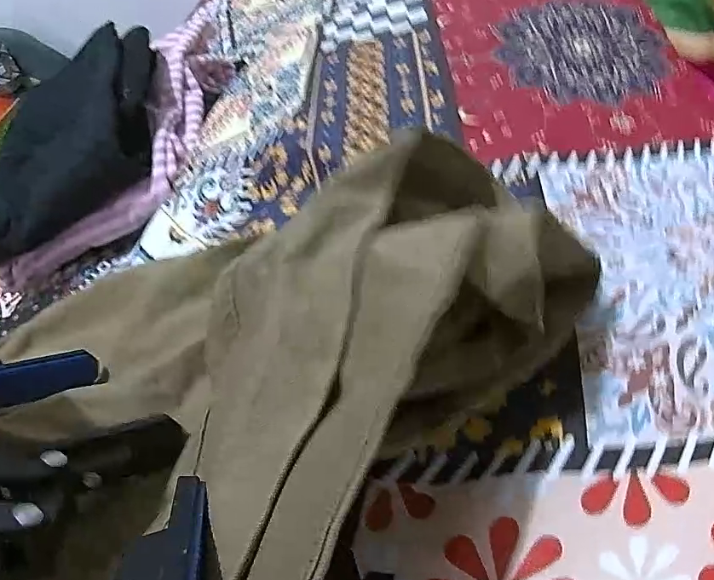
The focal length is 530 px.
Operator: Distance of the pants located at (x=331, y=333) from camera < 30 cm?
1. Yes
2. No
Robot: 1
Operator: Please report the distance between the lens and the spot at (x=66, y=392).
1. 88.1 cm
2. 9.0 cm
3. 41.1 cm
4. 19.2 cm
Robot: 4
Operator: Which is farther from the spot the photo was taken from, the spot at (x=462, y=455) or the spot at (x=607, y=0)?
1. the spot at (x=607, y=0)
2. the spot at (x=462, y=455)
Robot: 1
Operator: What's the distance to the spot at (x=149, y=432) from the camera position?
1. 60.9 cm
2. 15.2 cm
3. 30.4 cm
Robot: 2
Operator: Which sits closer to the camera, the spot at (x=509, y=317) or the spot at (x=295, y=44), in this frame?
1. the spot at (x=509, y=317)
2. the spot at (x=295, y=44)
Robot: 1
